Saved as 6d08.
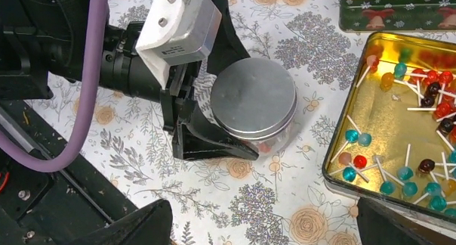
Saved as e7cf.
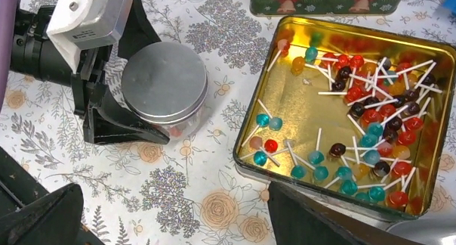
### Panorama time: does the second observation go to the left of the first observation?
no

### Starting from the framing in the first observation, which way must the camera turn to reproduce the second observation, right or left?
right

